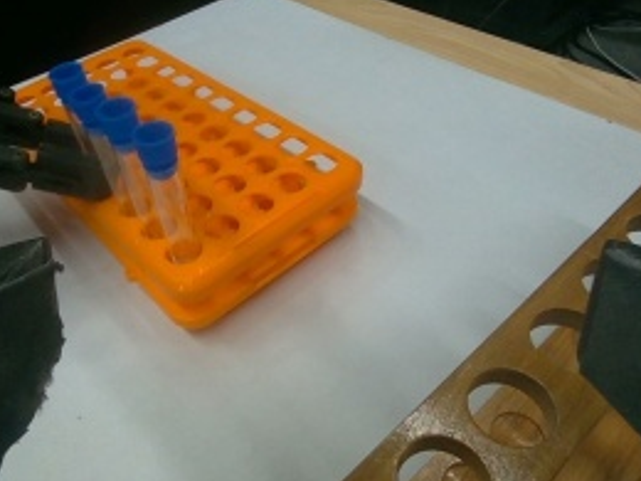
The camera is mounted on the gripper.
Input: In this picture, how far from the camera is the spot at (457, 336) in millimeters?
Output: 269 millimetres
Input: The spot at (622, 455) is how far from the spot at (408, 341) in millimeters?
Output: 93 millimetres
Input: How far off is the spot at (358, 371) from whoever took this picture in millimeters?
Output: 256 millimetres
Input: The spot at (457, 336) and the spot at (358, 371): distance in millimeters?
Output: 52 millimetres
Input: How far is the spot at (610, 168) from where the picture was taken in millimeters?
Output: 353 millimetres
